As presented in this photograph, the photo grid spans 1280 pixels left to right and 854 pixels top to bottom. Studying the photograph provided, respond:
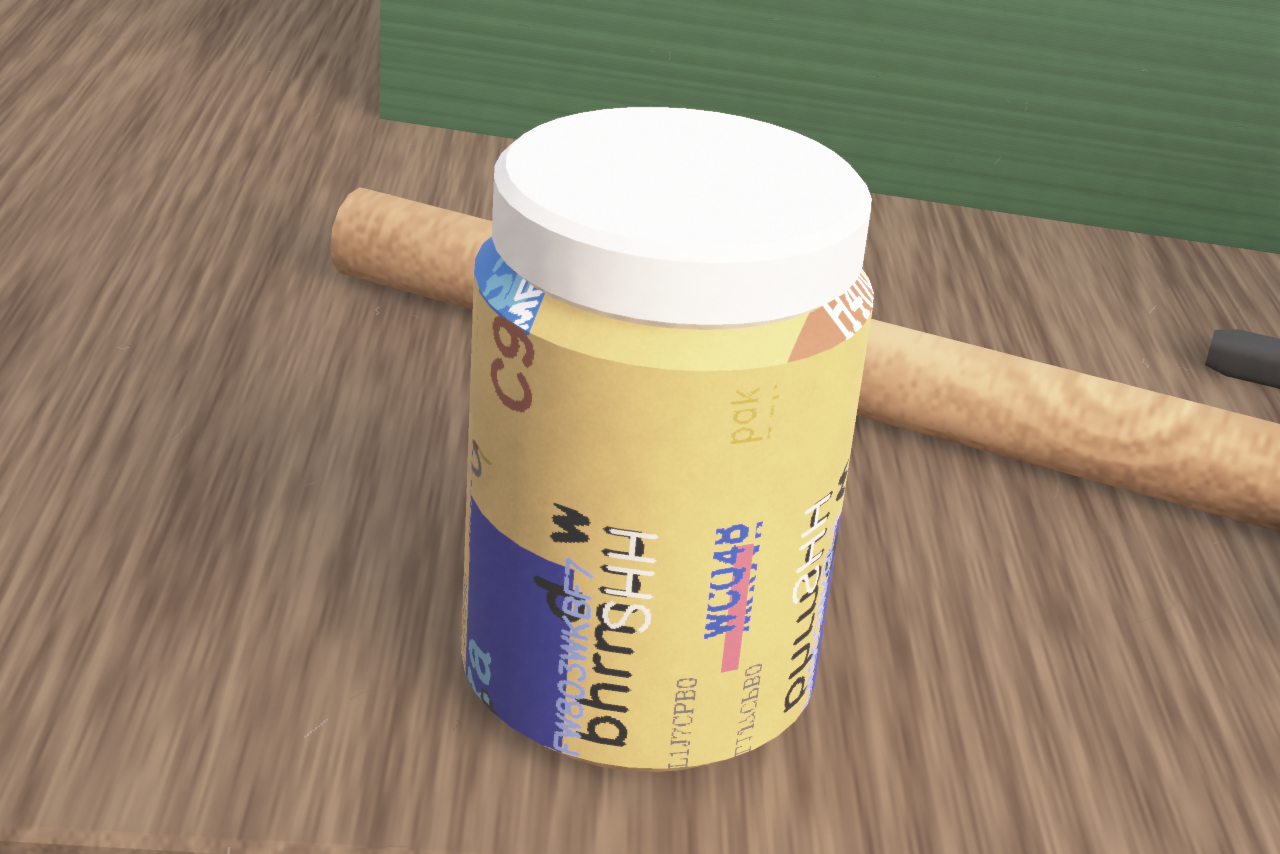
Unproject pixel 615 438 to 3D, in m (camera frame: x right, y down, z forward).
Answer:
(-0.004, 0.002, 0.310)

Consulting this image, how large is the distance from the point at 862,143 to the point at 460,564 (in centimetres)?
25.4

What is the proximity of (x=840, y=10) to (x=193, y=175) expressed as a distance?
208 millimetres

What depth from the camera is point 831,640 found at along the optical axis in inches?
15.48

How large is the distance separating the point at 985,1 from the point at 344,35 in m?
0.26

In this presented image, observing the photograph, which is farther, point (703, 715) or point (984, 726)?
point (984, 726)

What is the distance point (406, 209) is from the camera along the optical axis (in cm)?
50.7

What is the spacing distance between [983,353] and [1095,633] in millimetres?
85

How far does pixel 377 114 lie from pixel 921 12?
7.37 inches

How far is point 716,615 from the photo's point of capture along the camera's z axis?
329 millimetres

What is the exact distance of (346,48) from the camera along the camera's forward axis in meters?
0.69

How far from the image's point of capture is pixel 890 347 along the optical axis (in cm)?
46.0

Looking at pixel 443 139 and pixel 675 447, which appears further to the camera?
pixel 443 139

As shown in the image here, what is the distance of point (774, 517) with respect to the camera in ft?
1.06

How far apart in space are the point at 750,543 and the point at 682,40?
12.16 inches

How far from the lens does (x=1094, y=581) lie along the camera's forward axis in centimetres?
42.0

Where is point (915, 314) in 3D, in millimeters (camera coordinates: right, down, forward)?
(79, -32, 532)

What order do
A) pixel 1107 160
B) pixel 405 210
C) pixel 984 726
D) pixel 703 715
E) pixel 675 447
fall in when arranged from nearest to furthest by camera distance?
pixel 675 447, pixel 703 715, pixel 984 726, pixel 405 210, pixel 1107 160

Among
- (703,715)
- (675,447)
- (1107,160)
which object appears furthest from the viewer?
(1107,160)

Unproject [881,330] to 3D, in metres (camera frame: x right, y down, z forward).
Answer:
(0.060, -0.024, 0.464)

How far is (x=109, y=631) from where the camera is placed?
377mm

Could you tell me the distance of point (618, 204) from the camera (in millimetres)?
309
